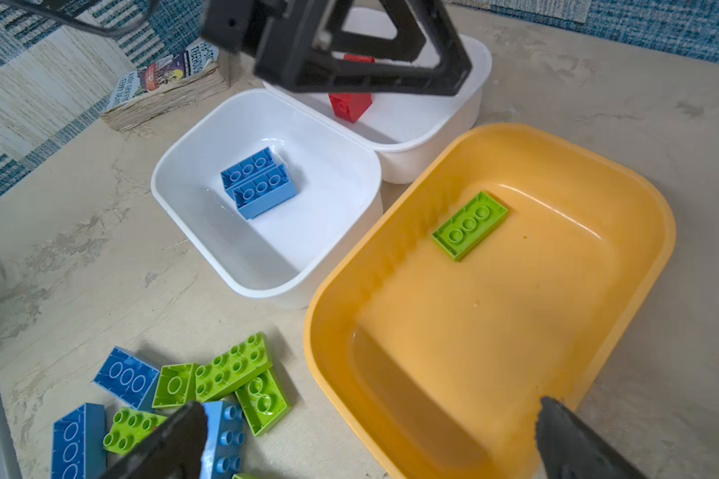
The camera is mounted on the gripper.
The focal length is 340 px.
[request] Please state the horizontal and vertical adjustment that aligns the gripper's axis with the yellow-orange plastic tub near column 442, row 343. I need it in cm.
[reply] Right by 5.9 cm and down by 11.0 cm
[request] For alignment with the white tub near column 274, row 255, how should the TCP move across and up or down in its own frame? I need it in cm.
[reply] Left by 9.7 cm and down by 9.3 cm
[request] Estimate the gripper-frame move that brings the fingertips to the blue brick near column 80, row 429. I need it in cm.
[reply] Left by 24.8 cm, down by 18.7 cm and forward by 13.0 cm
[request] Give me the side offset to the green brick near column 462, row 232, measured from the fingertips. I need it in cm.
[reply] Right by 8.4 cm
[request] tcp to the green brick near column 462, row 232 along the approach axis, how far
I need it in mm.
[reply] 206 mm
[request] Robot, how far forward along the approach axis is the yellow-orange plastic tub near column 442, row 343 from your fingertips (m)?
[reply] 0.143 m
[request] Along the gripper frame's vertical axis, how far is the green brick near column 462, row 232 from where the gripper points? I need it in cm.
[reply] Down by 4.9 cm
